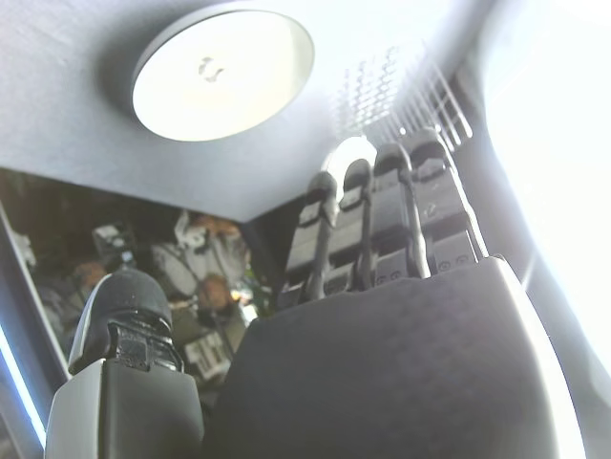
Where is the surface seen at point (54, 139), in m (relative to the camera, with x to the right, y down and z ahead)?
(-0.281, -0.097, 0.299)

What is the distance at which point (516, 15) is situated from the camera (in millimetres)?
404

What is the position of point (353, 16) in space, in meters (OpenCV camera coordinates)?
(0.032, -0.239, 0.325)

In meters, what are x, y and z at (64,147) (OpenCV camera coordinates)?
(-0.288, -0.094, 0.319)

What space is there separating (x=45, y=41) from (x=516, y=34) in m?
0.553

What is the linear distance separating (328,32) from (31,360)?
2.170ft

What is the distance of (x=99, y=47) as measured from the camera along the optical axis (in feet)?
0.757

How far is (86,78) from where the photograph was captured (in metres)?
0.251

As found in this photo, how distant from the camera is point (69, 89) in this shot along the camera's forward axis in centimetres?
25.3

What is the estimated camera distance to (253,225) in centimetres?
101.8

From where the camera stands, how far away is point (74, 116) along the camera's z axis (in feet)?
0.933

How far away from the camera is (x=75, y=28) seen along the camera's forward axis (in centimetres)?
20.8

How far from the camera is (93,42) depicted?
0.224 metres

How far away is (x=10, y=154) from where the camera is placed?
0.288 m

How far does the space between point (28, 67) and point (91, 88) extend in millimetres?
50

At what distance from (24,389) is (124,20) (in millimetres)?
549
